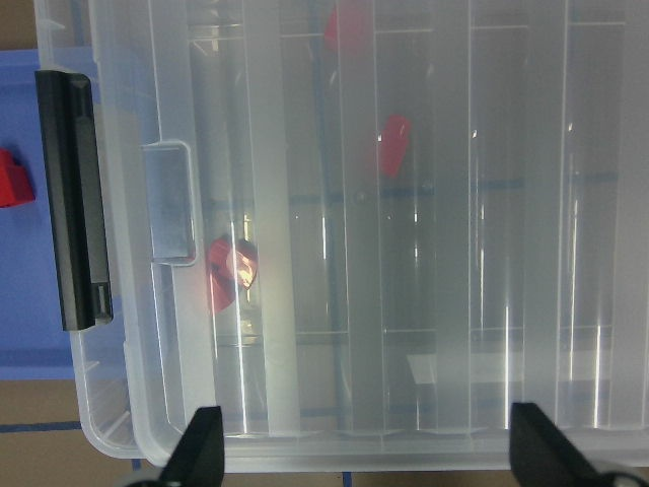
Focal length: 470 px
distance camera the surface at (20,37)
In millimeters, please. approximately 473 mm
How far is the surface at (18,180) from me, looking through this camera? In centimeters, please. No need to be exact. approximately 48 cm
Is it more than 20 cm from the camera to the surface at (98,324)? yes
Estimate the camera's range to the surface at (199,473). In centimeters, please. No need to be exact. approximately 12 cm
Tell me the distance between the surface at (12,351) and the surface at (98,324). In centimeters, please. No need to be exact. approximately 26 cm
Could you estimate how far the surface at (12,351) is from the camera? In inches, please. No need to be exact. approximately 20 in
